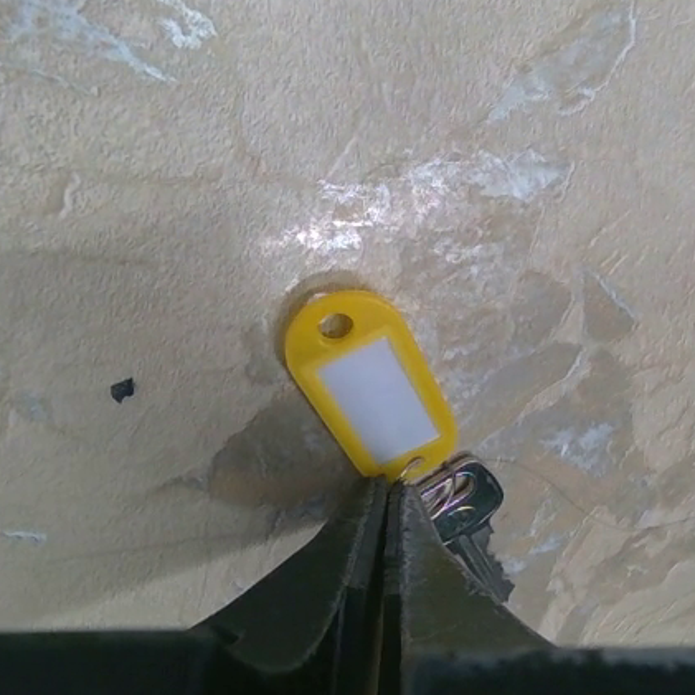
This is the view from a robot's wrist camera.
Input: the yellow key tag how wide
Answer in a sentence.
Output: A gripper closing on the yellow key tag needs an opening of about 2.2 cm.
